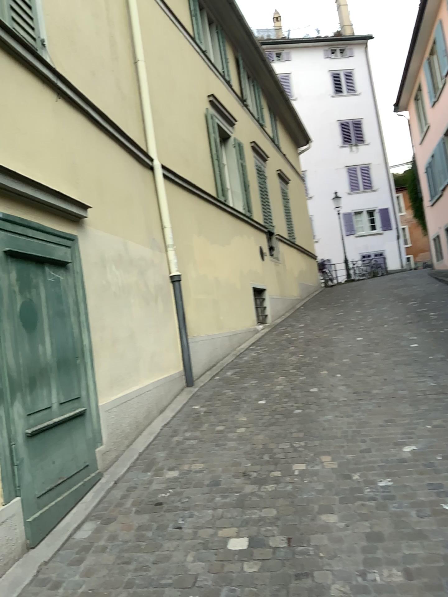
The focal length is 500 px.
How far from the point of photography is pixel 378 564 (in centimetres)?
231

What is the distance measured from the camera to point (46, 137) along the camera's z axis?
3.68 metres

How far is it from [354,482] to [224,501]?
820 millimetres

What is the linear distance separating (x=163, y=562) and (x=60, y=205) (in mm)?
2493

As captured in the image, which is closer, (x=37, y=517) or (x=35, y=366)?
(x=37, y=517)

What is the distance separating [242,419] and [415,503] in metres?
2.05

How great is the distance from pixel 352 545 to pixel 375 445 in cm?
128

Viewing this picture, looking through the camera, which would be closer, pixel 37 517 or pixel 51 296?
pixel 37 517

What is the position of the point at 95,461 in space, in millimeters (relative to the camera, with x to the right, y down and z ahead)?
(-952, 1216, 3682)

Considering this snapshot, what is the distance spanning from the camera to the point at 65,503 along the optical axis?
10.4ft

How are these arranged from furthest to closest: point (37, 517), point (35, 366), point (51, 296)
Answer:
point (51, 296)
point (35, 366)
point (37, 517)

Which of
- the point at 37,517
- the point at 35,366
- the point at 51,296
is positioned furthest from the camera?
the point at 51,296

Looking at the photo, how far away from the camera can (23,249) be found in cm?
317

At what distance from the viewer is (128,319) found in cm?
475

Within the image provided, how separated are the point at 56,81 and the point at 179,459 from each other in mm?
3130

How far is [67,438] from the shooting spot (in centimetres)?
335

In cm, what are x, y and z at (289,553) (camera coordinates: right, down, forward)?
(32, 128, 249)

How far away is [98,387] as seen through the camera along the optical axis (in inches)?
155

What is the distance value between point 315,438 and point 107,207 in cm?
275

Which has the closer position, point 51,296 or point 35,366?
point 35,366

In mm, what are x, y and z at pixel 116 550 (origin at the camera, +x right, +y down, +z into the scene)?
(-589, 1382, 2721)

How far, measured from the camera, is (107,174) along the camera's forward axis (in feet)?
15.6

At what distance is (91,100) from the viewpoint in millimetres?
4809
